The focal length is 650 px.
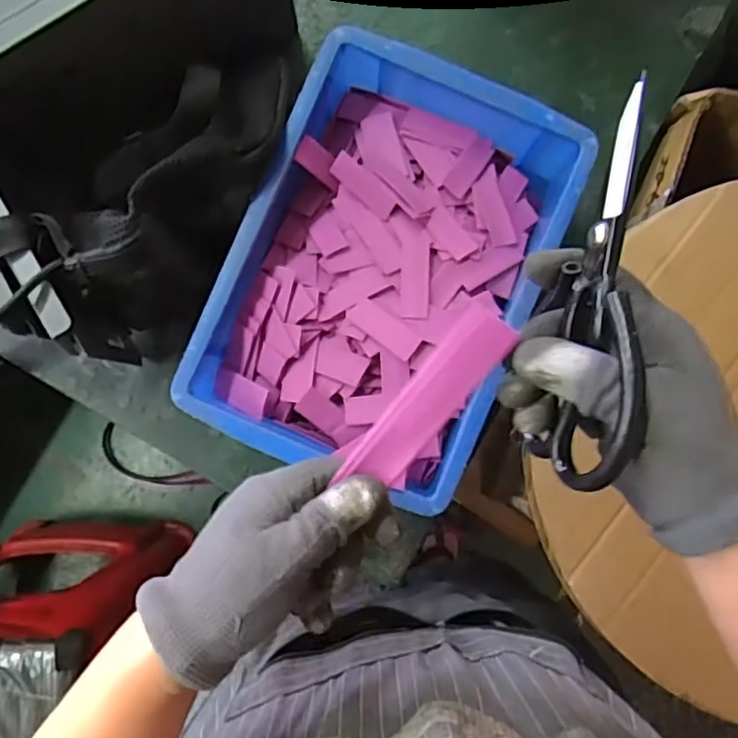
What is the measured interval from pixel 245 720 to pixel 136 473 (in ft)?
3.182

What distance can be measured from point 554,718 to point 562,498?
0.159 meters

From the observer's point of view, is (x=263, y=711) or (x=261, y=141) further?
(x=261, y=141)

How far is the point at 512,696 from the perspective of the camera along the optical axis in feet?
1.190

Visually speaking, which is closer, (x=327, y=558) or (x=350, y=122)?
(x=327, y=558)

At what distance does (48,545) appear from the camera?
1106mm

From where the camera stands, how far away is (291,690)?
39.8 centimetres

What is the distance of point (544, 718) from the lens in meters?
0.334

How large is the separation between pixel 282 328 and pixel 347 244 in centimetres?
7.9

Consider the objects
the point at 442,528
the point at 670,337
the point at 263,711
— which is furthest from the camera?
the point at 442,528

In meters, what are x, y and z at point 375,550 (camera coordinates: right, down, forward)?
(0.006, 0.146, 0.521)

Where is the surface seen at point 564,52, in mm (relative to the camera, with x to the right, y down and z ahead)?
(161, -262, 535)

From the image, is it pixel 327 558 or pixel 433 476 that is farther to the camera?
pixel 433 476

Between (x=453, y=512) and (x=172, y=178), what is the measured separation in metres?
0.954

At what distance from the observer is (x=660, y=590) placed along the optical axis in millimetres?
437

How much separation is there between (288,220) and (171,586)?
0.299m

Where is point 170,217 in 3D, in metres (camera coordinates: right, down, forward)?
(-0.129, -0.099, 0.420)

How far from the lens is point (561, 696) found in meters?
0.368

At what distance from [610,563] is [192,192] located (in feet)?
1.232

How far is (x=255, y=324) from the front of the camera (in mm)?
472

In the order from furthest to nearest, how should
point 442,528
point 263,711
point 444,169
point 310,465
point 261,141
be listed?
point 442,528 → point 444,169 → point 261,141 → point 263,711 → point 310,465

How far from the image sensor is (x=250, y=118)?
0.449m

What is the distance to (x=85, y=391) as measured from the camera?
529mm
